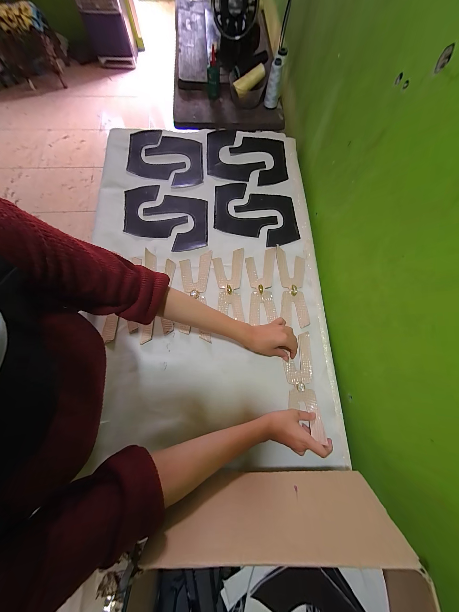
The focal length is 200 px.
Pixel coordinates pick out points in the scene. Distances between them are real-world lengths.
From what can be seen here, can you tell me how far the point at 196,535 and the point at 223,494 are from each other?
64mm

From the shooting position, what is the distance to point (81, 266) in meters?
0.243

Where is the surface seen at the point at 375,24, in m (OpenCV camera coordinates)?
(0.259, -0.500, 0.356)

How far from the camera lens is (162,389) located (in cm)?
44.8

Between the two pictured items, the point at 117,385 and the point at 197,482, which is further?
the point at 117,385

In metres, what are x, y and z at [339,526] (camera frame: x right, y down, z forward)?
(0.153, 0.307, 0.278)

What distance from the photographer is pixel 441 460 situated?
28.9 cm

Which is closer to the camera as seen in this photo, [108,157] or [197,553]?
[197,553]

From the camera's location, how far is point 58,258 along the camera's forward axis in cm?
21.6

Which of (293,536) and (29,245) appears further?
(293,536)

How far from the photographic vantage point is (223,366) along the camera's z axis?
463mm

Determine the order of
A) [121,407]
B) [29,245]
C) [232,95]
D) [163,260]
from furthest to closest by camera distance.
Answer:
[232,95], [163,260], [121,407], [29,245]

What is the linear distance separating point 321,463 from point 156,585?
34.0 centimetres

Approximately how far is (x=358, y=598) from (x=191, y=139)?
1.103 meters

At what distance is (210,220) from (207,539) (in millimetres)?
638

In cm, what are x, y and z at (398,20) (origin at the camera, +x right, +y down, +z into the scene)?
(26.6, -45.1, 31.6)

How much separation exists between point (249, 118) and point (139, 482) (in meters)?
1.008

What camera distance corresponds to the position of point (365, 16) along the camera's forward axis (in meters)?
0.367

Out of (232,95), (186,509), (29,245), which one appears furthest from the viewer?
(232,95)

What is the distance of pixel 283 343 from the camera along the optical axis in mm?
426

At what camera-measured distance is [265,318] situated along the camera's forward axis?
1.654 ft

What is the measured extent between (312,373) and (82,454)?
0.431m

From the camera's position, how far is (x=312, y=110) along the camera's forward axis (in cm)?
61.3
